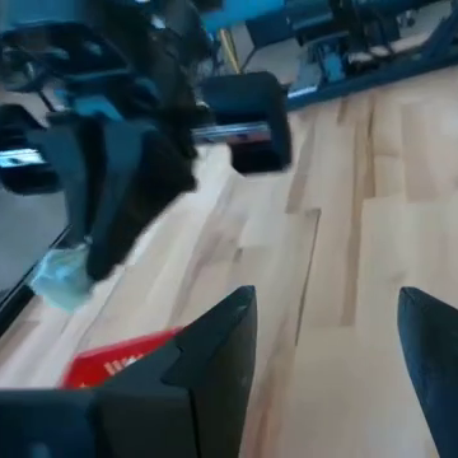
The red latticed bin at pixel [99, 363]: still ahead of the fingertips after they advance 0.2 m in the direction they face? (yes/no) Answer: No
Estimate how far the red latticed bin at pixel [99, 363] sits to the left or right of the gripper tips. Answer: Left by 0.149 m
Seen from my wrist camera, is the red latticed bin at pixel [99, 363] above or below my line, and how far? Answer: Down by 0.134 m
